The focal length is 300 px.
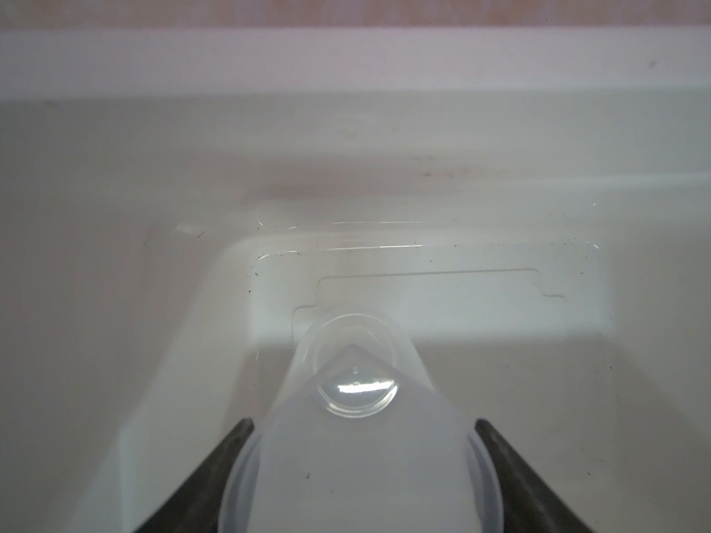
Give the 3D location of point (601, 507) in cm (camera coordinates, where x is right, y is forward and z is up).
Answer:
(19.3, 23.0, -17.7)

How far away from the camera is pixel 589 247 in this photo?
0.742ft

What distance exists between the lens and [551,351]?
227 mm

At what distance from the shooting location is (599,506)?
0.754 ft

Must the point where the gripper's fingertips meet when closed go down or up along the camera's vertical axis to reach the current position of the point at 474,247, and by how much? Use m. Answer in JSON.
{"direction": "up", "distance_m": 0.064}

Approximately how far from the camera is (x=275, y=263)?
8.84 inches

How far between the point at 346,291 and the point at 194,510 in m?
0.167

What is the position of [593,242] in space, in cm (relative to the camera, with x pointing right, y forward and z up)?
(18.3, 22.5, 1.7)

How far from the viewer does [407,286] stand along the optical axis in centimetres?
22.6

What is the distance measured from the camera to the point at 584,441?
0.228 m

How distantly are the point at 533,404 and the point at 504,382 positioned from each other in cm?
2.8

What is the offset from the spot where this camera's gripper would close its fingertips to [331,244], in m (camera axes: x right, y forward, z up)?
(-0.019, 0.131, 0.066)

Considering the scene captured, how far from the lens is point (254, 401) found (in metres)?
0.225

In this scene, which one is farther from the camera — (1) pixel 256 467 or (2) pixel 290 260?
(2) pixel 290 260

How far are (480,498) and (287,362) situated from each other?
16.3 centimetres

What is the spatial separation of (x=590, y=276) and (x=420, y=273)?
13.3 cm

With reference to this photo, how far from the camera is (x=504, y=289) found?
8.90 inches

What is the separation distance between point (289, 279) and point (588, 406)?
248 millimetres

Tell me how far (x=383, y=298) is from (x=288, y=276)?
0.073 metres

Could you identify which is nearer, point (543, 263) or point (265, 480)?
point (265, 480)

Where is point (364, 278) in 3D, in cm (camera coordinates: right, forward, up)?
(0.6, 22.5, -0.9)

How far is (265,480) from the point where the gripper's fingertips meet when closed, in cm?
4.2

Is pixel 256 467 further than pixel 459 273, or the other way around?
pixel 459 273

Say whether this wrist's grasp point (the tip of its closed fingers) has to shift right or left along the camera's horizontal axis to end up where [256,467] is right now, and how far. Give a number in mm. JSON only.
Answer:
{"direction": "left", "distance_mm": 36}

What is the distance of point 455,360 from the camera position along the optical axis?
226 mm
